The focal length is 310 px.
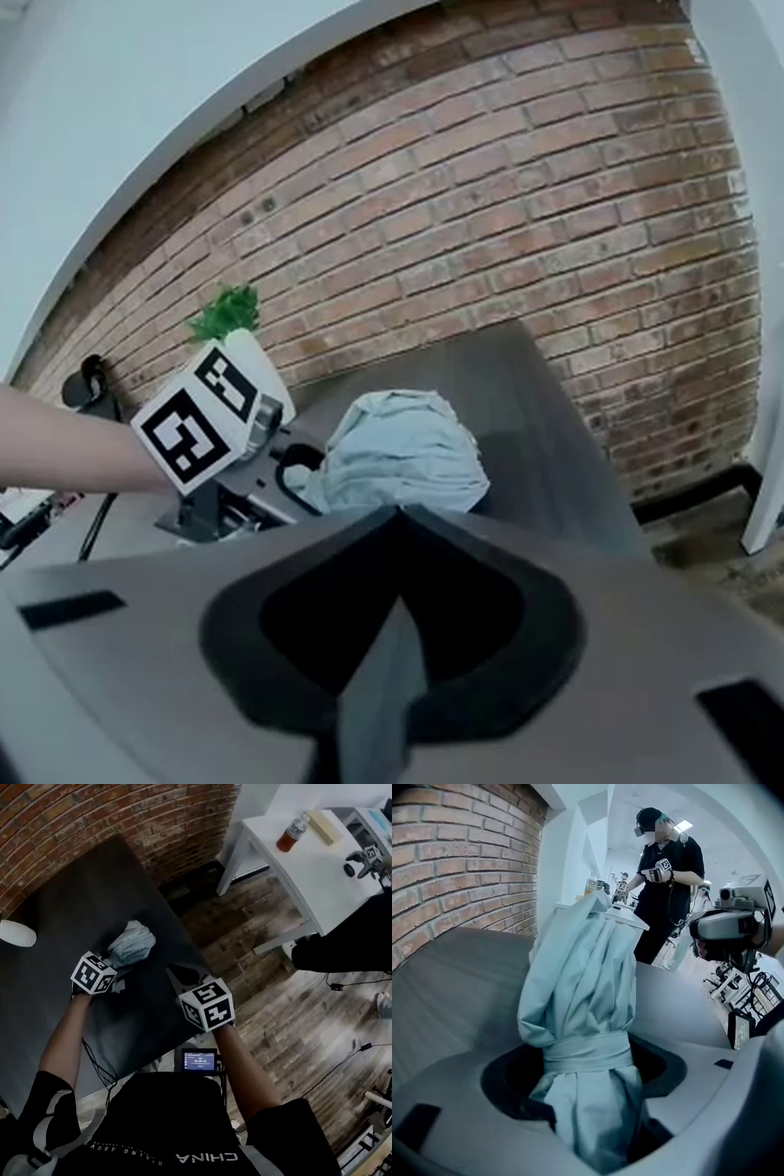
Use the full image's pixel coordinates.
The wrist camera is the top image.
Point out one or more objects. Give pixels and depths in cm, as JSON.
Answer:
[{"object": "umbrella", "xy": [397, 450], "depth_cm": 21.9}]

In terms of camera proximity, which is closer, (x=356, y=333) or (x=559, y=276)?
(x=559, y=276)

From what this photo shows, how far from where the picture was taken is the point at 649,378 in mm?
626

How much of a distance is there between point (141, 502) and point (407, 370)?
60.1cm

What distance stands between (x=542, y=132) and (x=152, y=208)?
40.25 inches

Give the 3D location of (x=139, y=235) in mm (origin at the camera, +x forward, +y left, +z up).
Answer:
(736, 776, 452)

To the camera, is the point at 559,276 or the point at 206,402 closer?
the point at 206,402

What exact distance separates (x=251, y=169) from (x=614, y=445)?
114.9 cm

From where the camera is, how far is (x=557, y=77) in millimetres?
382

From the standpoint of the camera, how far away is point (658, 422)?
0.671m

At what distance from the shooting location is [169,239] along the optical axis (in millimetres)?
723

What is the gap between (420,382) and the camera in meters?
0.542

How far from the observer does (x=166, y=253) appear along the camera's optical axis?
74.6 centimetres

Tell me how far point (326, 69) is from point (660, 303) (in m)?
0.899

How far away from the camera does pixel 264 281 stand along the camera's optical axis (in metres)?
0.722

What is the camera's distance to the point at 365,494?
222 mm

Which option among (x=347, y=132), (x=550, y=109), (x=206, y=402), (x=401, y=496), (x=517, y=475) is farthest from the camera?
(x=347, y=132)

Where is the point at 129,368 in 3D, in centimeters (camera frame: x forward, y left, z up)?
(100.4, 100.2, 6.6)
